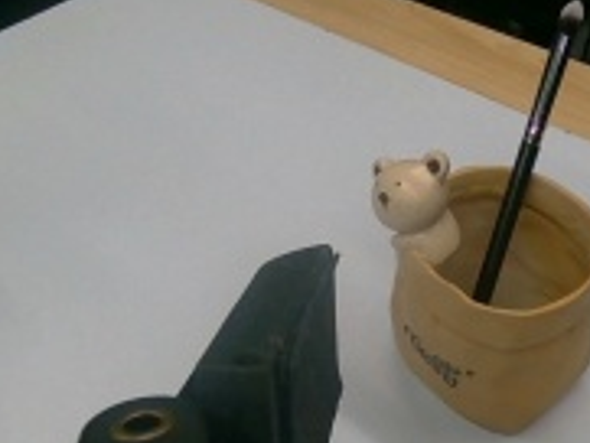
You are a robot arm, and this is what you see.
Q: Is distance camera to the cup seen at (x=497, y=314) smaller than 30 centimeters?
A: Yes.
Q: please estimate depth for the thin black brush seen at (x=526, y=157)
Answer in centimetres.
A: 25.2
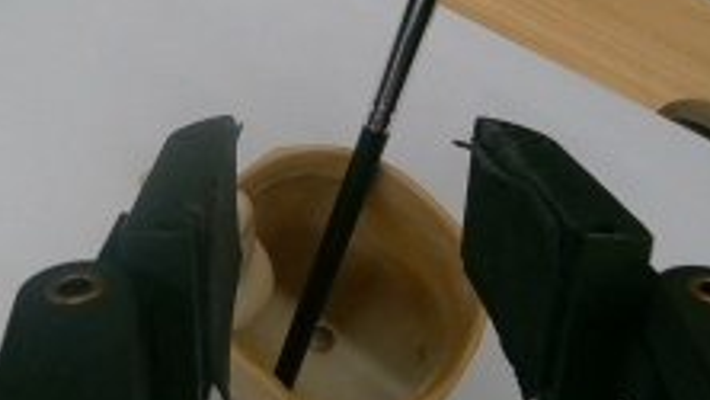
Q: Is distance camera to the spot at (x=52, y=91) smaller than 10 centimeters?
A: No.
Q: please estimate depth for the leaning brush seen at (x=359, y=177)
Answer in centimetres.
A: 17.4
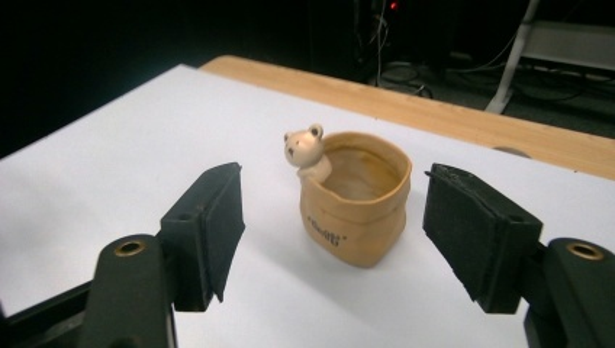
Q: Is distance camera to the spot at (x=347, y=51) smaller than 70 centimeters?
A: No.
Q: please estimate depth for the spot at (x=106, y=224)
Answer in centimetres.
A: 31.4
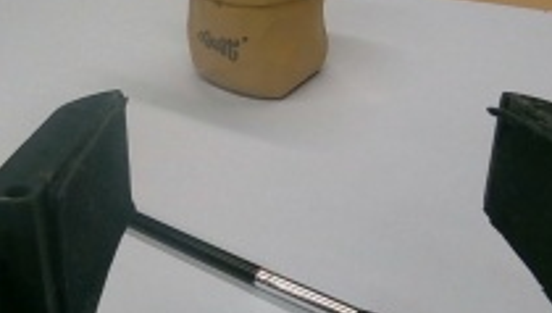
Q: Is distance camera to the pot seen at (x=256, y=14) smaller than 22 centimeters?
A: No.
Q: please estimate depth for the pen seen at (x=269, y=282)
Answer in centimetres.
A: 22.2
